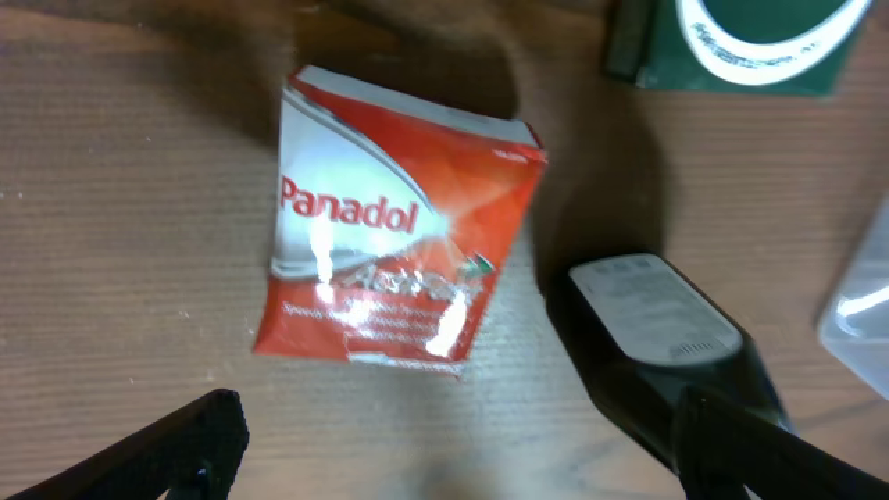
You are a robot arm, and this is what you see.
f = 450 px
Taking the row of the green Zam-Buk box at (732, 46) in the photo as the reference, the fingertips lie below it.
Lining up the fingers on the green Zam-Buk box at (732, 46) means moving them 3 inches to the right and 3 inches up.
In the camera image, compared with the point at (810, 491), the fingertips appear higher.
